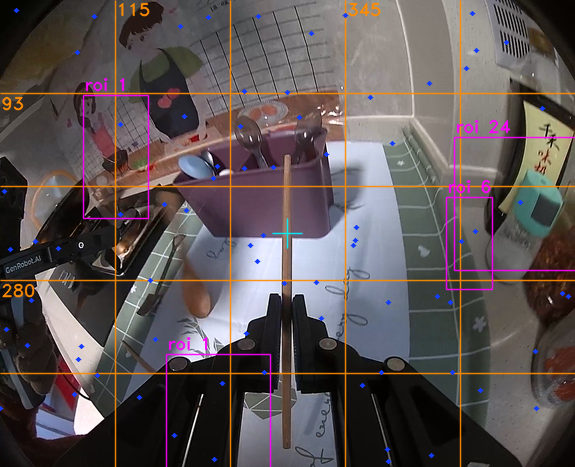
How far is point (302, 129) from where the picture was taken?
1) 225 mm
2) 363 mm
1
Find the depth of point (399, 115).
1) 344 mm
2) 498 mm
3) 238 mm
1
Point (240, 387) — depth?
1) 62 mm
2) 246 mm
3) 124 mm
1
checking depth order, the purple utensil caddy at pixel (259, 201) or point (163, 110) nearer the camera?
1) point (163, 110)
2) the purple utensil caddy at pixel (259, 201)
2
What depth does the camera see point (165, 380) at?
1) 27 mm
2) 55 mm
2
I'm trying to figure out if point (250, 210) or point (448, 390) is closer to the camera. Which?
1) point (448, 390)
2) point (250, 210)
1
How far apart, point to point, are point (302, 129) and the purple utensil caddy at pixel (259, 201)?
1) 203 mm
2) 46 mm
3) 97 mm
3
